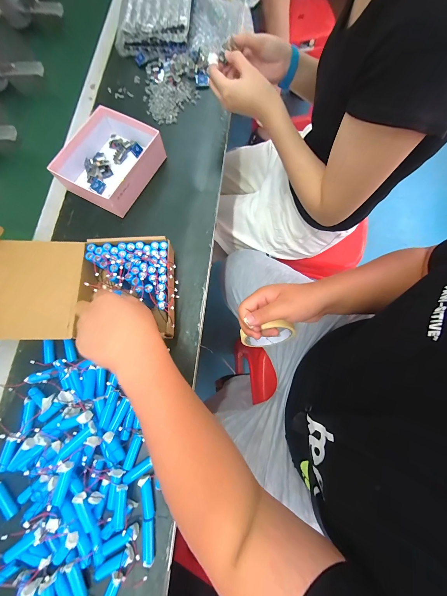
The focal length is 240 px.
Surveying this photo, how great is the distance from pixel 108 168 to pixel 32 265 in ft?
0.80

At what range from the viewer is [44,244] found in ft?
1.27

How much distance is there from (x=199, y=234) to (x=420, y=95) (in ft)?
1.15

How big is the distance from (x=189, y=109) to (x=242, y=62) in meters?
0.17

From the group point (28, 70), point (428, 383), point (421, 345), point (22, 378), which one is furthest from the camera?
point (28, 70)

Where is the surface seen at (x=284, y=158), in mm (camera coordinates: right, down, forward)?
(115, -263, 447)

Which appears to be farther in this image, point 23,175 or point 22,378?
point 23,175

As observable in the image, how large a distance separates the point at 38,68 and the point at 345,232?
2.632ft

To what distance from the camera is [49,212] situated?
1.531ft

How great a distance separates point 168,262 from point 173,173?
0.24 m

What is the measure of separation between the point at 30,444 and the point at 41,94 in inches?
32.53

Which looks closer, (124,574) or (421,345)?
(421,345)

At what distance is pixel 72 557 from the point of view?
318mm

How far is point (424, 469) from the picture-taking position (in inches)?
6.77

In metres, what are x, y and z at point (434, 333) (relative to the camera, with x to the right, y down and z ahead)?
(0.196, 0.033, 0.220)

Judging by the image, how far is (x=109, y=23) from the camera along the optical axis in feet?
1.78

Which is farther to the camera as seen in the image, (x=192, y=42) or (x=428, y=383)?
(x=192, y=42)

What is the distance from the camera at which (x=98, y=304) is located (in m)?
0.29

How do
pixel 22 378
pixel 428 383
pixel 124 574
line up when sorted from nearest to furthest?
pixel 428 383, pixel 124 574, pixel 22 378

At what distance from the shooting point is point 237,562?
0.735ft

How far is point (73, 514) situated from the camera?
31.7cm

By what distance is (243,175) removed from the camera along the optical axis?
721mm

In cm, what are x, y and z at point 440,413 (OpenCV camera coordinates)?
(16.9, 9.0, 18.4)
